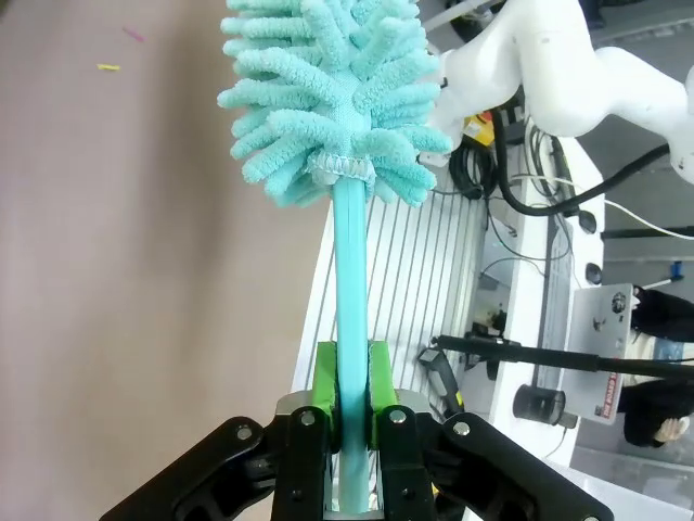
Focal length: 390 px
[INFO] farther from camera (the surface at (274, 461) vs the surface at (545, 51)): The surface at (545, 51)
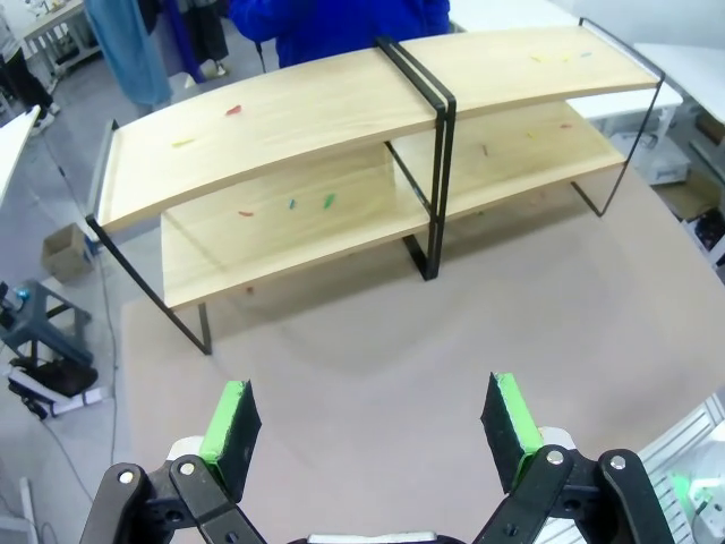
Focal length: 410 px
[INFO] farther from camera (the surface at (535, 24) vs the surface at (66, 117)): The surface at (66, 117)
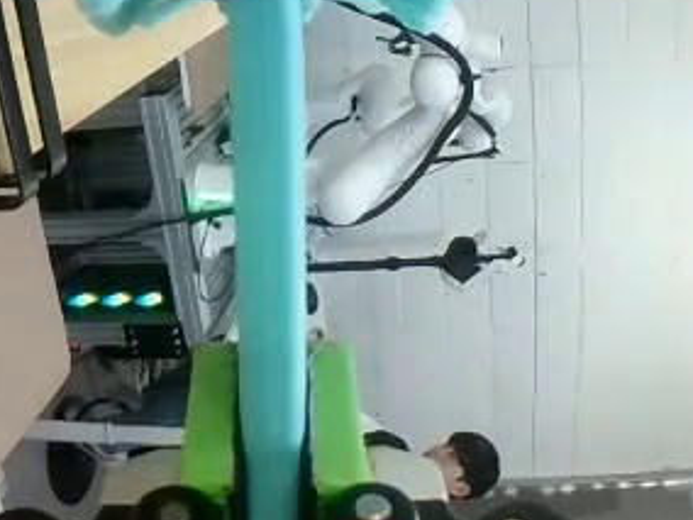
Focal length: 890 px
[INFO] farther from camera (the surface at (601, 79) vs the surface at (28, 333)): The surface at (601, 79)
